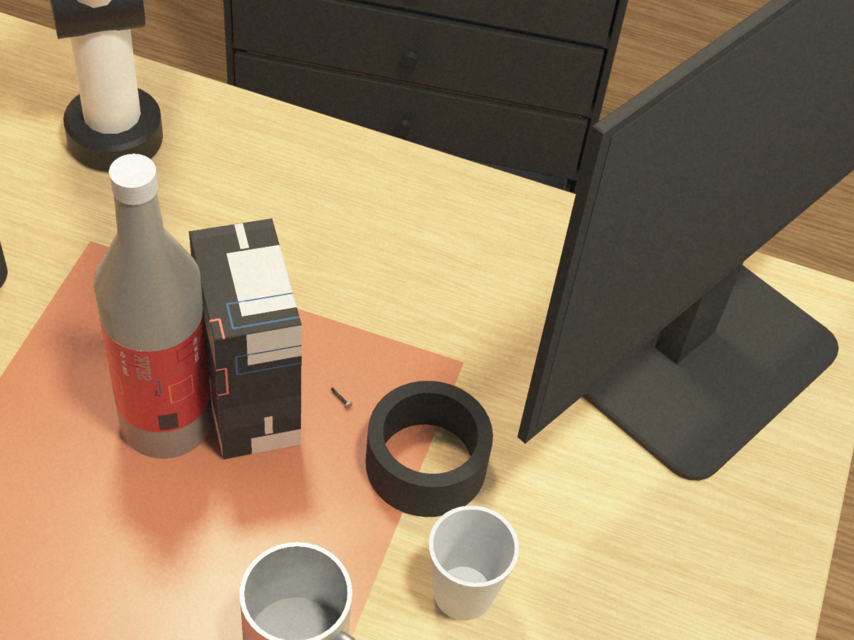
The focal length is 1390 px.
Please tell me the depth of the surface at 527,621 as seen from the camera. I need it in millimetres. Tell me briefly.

The surface at 527,621 sits 1065 millimetres from the camera.

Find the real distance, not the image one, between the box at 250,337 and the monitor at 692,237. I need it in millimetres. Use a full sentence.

The box at 250,337 and the monitor at 692,237 are 325 millimetres apart.

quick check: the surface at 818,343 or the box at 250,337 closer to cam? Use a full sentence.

Of the surface at 818,343 and the box at 250,337, the shallower in depth is the box at 250,337.

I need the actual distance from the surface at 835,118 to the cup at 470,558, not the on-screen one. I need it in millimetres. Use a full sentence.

Measured in 3D, the distance from the surface at 835,118 to the cup at 470,558 is 438 millimetres.

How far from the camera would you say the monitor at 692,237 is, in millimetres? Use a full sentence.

The camera sees the monitor at 692,237 at a depth of 979 millimetres.

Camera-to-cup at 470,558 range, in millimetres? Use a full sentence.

The image puts the cup at 470,558 at a depth of 1076 millimetres.

